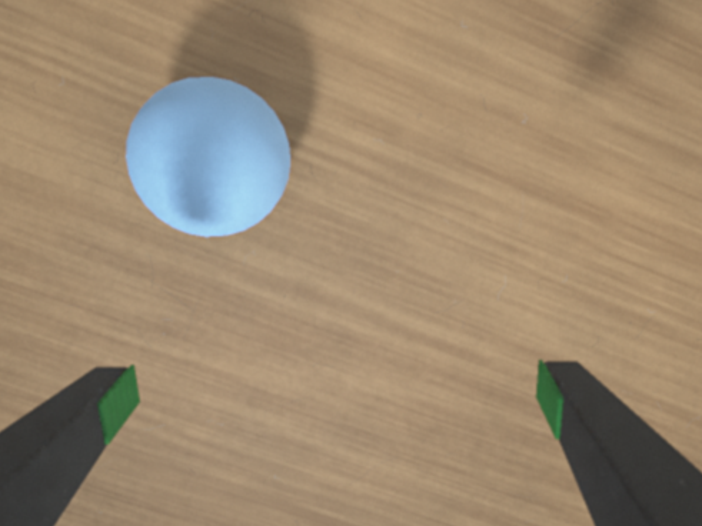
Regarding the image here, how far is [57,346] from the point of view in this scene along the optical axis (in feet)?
0.63

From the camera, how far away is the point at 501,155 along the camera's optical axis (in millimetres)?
167

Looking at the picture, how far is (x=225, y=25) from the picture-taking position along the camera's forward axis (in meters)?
0.16

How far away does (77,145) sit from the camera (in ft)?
0.56

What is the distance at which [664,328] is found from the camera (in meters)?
0.18

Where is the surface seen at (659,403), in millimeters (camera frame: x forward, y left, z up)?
(190, -103, -47)

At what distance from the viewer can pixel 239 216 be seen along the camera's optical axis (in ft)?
0.47

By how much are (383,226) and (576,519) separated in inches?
5.06

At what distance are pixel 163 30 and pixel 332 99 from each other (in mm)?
49

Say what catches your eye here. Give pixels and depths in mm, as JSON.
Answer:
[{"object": "ball", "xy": [208, 156], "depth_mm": 132}]

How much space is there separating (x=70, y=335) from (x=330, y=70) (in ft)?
0.38

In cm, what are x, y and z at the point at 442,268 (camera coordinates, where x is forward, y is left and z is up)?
(17.8, -2.8, -0.1)

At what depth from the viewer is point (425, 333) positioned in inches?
7.30

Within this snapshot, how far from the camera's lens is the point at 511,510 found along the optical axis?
205 mm
